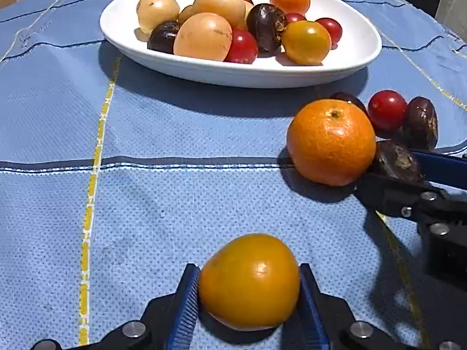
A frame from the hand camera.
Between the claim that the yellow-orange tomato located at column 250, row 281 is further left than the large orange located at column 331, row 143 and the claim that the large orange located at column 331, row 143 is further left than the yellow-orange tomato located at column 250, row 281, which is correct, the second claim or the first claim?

the first claim

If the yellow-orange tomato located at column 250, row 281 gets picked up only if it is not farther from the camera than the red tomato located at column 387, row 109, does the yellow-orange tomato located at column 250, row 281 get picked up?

yes

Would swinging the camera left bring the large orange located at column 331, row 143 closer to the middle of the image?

no

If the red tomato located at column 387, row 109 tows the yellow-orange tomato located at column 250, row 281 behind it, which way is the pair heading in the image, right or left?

right

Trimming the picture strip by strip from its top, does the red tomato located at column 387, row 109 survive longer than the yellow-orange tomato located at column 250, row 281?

no

